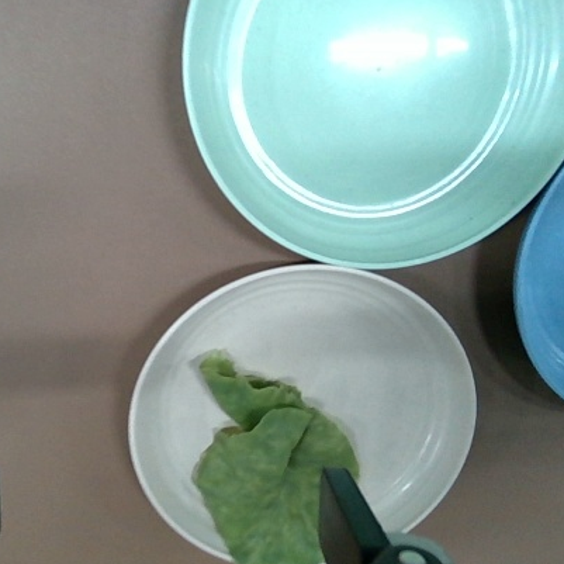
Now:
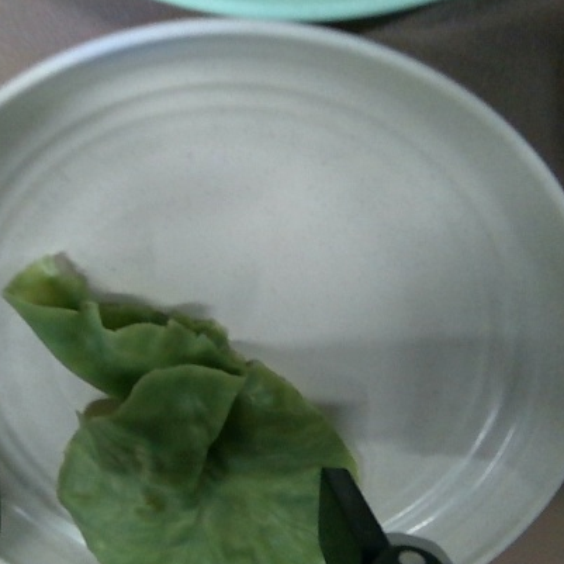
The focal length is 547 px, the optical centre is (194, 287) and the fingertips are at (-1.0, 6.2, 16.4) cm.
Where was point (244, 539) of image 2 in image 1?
[297, 508]
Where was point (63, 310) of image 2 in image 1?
[229, 378]
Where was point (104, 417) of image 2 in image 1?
[237, 435]
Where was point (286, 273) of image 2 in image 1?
[333, 364]
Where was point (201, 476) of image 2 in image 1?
[286, 467]
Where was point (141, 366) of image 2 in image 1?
[263, 407]
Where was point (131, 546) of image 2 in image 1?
[243, 508]
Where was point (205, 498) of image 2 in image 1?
[283, 481]
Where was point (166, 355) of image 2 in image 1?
[276, 402]
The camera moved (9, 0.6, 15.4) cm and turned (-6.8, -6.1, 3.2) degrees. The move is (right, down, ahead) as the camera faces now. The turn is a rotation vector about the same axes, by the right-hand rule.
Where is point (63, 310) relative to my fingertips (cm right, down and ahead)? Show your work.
Match in image 1: (229, 378)
Lens distortion: small
Corrected for the turn = (229, 378) rotated by (6.8, 6.1, -3.2) degrees = (291, 309)
Shift in x = 291 − 63 = 228 px
Pixels from centre = 291 − 194 = 97 px
Depth = (focal length × move right − pixels from centre × move ahead) / shift = (547 × 9 − 97 × 15.4) / 228 = (4923 − 1493.8) / 228 = 3429.2 / 228 = 15.0 cm
Right of the camera = (x − centre x) × depth / focal length = (63 − 194) × 15.0 / 547 = -3.6 cm
Down from the camera = (y − centre y) × depth / focal length = (310 − 287) × 15.0 / 547 = 0.6 cm
Offset = (right, down, depth) − fingertips = (-3.6, 0.6, 15.0) − (-1.0, 6.2, 16.4) = (-2.6, -5.6, -1.4) cm
Between the fingers? no
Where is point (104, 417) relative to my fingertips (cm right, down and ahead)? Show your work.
Match in image 1: (237, 435)
Lens distortion: small
Corrected for the turn = (237, 435) rotated by (6.8, 6.1, -3.2) degrees = (301, 365)
Shift in x = 301 − 104 = 197 px
Pixels from centre = 301 − 194 = 107 px
Depth = (focal length × move right − pixels from centre × move ahead) / shift = (547 × 9 − 107 × 15.4) / 197 = (4923 − 1647.8) / 197 = 3275.2 / 197 = 16.6 cm
Right of the camera = (x − centre x) × depth / focal length = (104 − 194) × 16.6 / 547 = -2.7 cm
Down from the camera = (y − centre y) × depth / focal length = (417 − 287) × 16.6 / 547 = 3.9 cm
Offset = (right, down, depth) − fingertips = (-2.7, 3.9, 16.6) − (-1.0, 6.2, 16.4) = (-1.7, -2.3, 0.2) cm
Between the fingers? no
